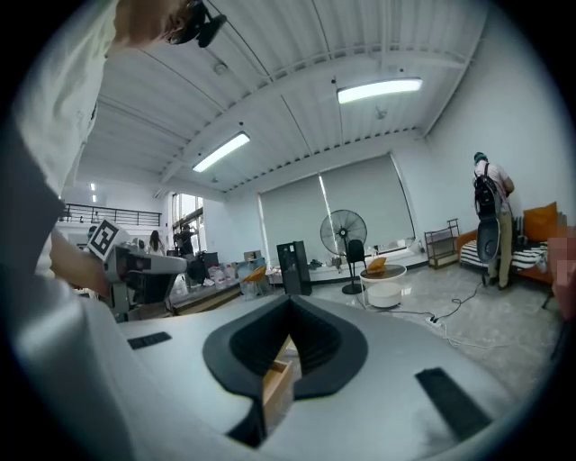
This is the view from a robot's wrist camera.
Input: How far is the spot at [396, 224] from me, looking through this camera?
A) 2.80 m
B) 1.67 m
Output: A) 2.80 m
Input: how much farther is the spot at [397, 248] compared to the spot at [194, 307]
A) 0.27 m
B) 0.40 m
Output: B) 0.40 m
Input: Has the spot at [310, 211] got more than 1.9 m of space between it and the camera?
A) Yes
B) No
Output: A) Yes
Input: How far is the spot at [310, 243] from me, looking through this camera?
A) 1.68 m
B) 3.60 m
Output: B) 3.60 m
